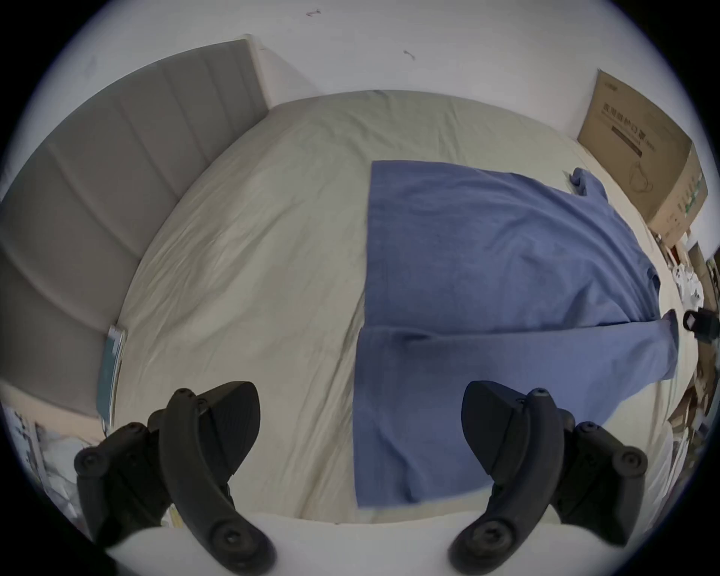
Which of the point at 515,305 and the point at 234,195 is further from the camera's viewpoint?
the point at 234,195

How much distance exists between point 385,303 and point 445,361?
2.91 inches

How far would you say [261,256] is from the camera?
0.229m

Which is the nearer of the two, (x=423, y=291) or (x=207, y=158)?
(x=423, y=291)

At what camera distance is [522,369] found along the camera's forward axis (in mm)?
153

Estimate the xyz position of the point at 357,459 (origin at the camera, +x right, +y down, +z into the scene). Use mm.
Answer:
(-2, 133, 131)

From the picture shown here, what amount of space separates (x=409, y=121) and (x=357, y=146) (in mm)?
198

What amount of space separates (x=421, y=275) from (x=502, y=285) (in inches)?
3.50

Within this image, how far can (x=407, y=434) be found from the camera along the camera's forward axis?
13.9 cm

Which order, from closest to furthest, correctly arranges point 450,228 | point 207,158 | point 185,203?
point 450,228 → point 185,203 → point 207,158

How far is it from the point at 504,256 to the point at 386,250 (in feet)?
0.446

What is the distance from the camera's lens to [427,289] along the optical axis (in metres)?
0.196

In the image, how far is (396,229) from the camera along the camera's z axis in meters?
0.234

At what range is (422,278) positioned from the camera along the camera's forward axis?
0.663 ft

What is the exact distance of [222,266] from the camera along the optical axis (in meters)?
0.228

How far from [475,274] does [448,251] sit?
38mm

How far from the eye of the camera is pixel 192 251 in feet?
0.814

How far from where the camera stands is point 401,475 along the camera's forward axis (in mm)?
121

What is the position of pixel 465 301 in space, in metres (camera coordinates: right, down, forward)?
(0.099, 0.012, 0.186)

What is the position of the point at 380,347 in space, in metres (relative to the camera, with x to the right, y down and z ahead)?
(0.017, 0.049, 0.175)

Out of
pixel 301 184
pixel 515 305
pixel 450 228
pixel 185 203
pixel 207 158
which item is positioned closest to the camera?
pixel 515 305

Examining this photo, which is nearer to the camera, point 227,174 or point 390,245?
point 390,245

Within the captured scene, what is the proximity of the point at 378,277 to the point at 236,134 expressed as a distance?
0.681 meters
